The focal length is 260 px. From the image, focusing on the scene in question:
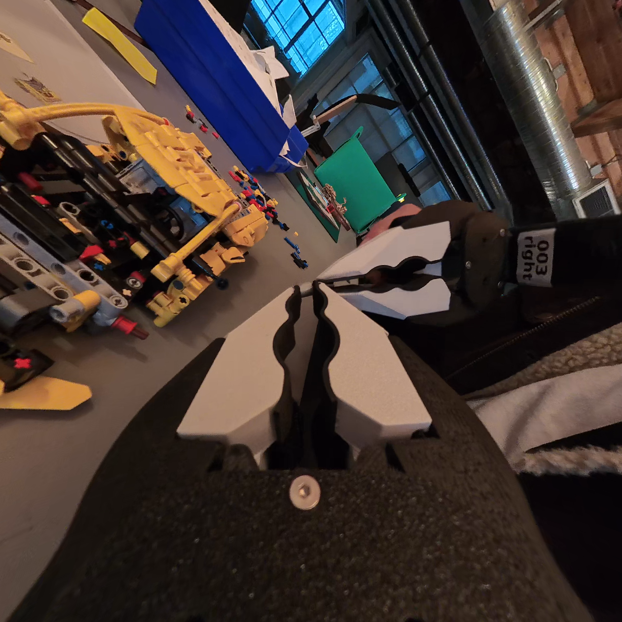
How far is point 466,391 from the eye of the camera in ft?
0.869

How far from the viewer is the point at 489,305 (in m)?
0.205

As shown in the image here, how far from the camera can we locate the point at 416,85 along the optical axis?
192.80 inches

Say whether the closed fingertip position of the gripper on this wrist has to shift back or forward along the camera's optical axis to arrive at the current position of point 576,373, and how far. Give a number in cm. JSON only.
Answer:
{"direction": "forward", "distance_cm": 6.4}

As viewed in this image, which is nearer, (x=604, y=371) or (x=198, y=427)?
(x=198, y=427)

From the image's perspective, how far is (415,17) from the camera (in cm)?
395.9

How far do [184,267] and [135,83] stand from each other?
0.330m

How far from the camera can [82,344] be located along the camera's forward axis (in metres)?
0.124

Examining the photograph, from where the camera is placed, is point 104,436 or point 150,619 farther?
point 104,436

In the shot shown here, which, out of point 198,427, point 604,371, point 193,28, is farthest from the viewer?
point 193,28

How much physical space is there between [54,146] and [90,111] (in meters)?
0.026

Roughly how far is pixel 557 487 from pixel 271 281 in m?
0.294

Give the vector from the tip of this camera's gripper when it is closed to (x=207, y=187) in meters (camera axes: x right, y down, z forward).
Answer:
(-0.064, -0.063, 0.010)

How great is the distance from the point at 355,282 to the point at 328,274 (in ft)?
1.621

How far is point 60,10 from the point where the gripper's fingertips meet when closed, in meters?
0.405

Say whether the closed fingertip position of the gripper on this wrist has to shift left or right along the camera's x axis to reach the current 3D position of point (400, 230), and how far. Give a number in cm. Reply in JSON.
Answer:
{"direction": "right", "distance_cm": 5.8}

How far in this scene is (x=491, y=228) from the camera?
0.192 meters

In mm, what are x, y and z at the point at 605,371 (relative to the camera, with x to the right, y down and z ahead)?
(238, 49, 211)

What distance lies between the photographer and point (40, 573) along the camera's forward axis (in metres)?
0.082

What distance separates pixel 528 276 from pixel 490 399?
12.1 centimetres

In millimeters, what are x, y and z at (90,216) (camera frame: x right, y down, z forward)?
(-105, -45, 124)

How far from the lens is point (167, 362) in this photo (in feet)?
0.504

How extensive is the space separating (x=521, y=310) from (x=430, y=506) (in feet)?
1.003

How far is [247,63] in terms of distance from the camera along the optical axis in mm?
452

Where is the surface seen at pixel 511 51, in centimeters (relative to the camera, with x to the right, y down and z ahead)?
(192.5, -249.1, 250.7)

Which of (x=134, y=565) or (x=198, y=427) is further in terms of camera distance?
(x=198, y=427)

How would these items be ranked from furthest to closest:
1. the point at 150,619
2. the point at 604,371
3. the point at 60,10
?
the point at 60,10 → the point at 604,371 → the point at 150,619
